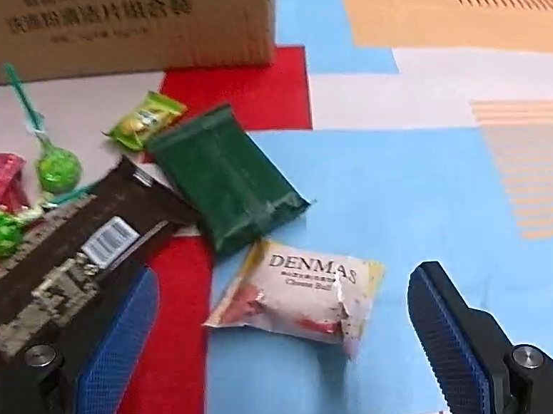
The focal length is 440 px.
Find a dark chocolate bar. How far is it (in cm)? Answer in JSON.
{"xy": [28, 298], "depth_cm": 16.5}
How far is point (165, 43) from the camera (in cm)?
27.1
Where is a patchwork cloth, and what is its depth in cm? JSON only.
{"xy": [453, 102], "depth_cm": 26.1}
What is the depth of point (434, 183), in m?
0.220
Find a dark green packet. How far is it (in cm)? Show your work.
Location: (223, 173)
Opposite edges: (189, 200), (262, 153)
Size in pixels = √((262 − 189)² + (200 − 153)²) = 87 px
True size ≈ 4.5 cm
Depth = focal length × true size ÷ size in pixels = 440 × 4.5 ÷ 87 = 22.8 cm
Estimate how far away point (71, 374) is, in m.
0.069
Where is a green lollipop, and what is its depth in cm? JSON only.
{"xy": [61, 169], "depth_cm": 21.2}
